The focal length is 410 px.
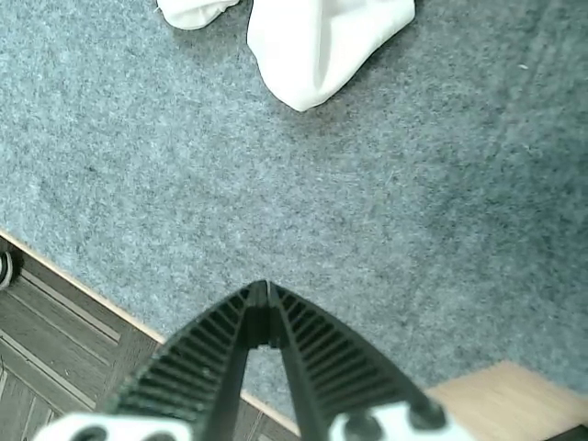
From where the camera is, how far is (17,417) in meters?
1.343

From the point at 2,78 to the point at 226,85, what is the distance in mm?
191

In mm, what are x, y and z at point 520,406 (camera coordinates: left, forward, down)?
(-111, 202, 90)

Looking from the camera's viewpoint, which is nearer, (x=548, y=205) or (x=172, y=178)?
(x=548, y=205)

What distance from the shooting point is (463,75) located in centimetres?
19.9

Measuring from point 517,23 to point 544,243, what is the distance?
101 mm

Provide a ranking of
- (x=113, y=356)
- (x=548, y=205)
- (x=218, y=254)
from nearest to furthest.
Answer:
(x=548, y=205) → (x=218, y=254) → (x=113, y=356)

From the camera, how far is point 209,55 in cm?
24.6

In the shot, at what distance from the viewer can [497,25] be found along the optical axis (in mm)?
192

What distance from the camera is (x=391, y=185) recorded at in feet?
0.701

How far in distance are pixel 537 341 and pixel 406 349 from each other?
60 millimetres

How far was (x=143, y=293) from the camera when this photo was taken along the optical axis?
10.82 inches

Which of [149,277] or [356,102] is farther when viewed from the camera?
[149,277]

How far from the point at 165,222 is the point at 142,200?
0.022 metres

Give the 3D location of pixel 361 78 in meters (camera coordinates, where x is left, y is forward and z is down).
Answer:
(-0.036, 0.216, -0.074)

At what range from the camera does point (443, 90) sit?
202 mm

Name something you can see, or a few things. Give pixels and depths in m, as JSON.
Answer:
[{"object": "white shirt", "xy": [321, 38], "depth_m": 0.197}]

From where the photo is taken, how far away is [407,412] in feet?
0.254
